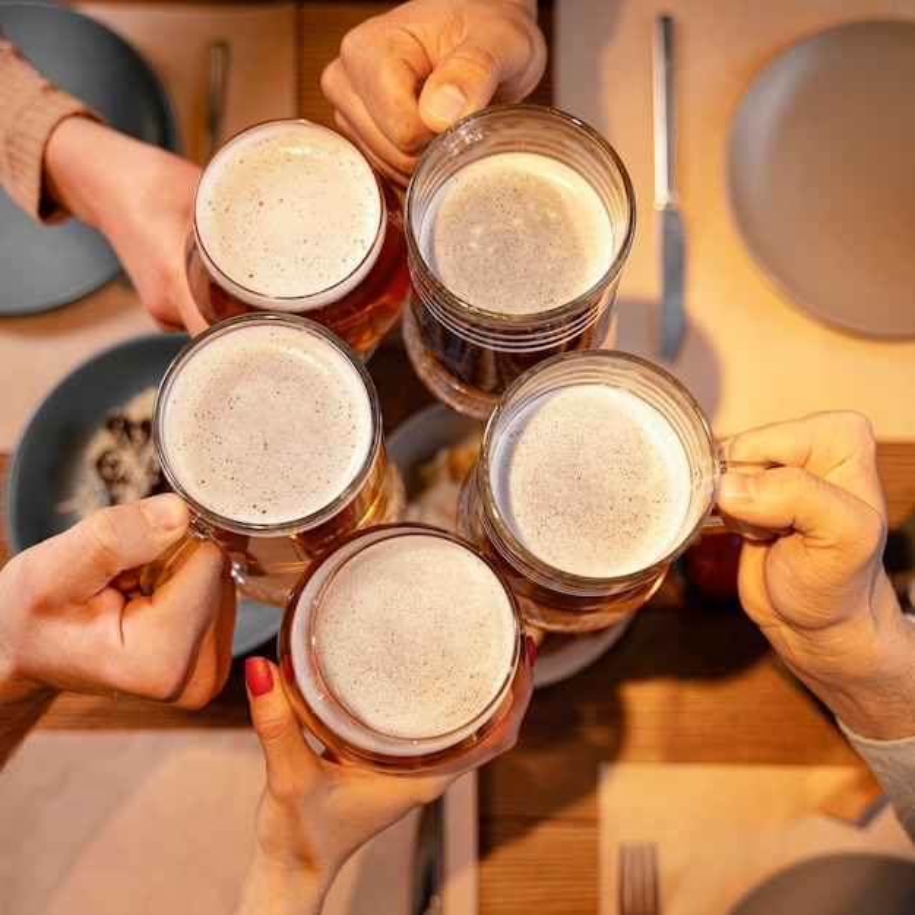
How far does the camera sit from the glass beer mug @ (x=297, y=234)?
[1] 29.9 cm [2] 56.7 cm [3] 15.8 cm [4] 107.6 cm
[2]
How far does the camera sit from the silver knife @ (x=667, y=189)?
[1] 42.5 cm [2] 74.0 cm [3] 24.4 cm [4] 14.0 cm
[2]
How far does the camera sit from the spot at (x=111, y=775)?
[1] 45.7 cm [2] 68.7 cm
[2]
